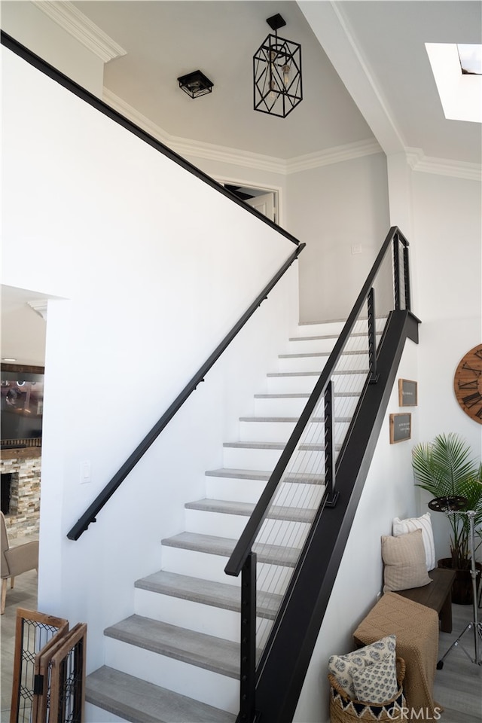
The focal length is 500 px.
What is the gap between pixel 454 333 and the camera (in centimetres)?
495

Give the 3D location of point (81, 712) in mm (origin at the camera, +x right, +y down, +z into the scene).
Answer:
(-733, 1613, 2291)

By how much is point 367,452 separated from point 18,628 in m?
2.13

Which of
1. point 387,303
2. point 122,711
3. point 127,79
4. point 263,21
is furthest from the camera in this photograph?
point 387,303

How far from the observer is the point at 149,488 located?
311 centimetres

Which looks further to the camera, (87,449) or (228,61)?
(228,61)

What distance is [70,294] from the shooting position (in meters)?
2.63

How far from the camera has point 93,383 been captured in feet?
9.03

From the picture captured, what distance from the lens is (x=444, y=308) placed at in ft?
16.5

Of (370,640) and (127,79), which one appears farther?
(127,79)

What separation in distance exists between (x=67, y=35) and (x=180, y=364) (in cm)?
274

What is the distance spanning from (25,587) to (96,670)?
8.58 feet

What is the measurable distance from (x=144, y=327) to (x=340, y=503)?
1596mm

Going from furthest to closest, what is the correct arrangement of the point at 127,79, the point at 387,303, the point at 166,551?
the point at 387,303 > the point at 127,79 > the point at 166,551

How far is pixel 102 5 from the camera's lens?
12.4 feet

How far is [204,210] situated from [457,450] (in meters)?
3.09

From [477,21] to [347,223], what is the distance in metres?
3.10

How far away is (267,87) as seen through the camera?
4.93 metres

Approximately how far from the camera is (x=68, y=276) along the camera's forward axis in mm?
2627

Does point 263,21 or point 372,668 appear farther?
point 263,21

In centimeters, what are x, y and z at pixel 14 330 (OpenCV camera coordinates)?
(-178, -24, 392)

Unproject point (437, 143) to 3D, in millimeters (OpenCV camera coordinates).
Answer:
(1861, -2068, 4723)

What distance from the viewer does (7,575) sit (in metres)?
4.37
